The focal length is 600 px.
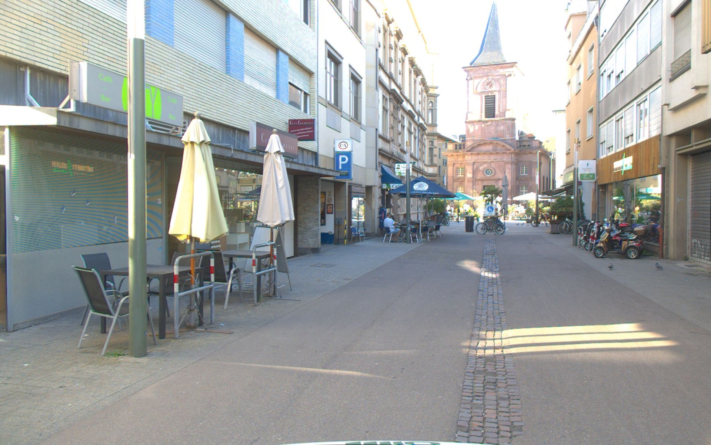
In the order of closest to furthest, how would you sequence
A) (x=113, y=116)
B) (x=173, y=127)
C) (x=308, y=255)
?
(x=113, y=116) → (x=173, y=127) → (x=308, y=255)

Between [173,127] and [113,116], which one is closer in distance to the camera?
[113,116]

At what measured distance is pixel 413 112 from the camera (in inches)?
1784

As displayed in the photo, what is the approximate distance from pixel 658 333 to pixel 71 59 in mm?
8719

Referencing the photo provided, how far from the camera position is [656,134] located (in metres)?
19.8

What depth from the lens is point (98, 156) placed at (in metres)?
9.26

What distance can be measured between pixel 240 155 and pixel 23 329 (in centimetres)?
588

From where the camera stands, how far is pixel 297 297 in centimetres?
1052

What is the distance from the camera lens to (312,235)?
68.4 ft

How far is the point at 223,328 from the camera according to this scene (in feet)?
25.8

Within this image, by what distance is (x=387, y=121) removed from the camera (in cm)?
3586

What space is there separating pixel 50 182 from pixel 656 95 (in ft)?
61.4

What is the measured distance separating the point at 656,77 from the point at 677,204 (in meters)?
4.31

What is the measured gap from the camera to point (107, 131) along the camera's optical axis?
8.11m

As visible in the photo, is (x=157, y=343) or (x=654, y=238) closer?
(x=157, y=343)

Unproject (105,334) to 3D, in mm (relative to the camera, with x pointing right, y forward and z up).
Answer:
(-3151, 7359, -1357)

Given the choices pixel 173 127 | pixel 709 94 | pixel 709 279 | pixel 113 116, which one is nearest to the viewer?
pixel 113 116

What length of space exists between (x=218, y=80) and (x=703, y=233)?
14047 mm

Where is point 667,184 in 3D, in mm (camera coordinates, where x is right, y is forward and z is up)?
(9607, 18764, 1027)

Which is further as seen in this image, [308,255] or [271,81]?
[308,255]

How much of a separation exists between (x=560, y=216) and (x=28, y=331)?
3339 cm

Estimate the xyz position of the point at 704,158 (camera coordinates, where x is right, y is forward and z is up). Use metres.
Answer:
(9.84, 17.14, 1.65)

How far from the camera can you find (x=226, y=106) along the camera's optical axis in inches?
532
